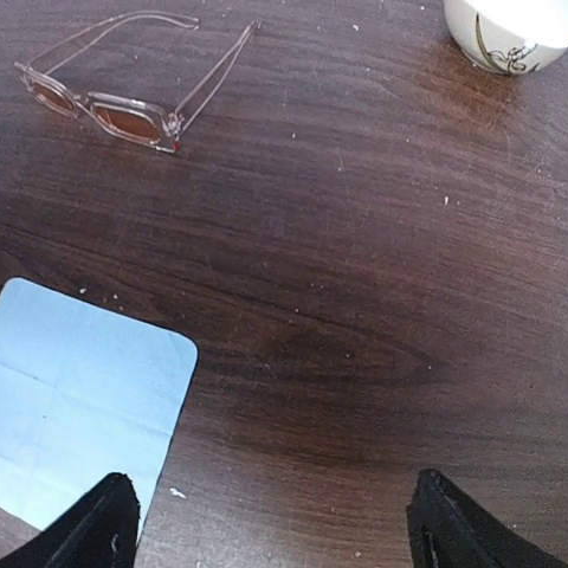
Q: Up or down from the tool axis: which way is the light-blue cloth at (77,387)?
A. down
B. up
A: A.
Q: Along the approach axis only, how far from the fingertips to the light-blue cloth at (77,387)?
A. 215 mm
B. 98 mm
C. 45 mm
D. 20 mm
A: B.
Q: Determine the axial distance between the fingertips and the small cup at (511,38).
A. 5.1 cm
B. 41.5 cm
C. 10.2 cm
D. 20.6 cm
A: D.
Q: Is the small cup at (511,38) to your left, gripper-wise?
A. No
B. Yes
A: A.
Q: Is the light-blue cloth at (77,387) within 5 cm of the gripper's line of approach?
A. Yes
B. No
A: B.
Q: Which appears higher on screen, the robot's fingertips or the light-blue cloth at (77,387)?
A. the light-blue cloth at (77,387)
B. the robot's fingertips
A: A.
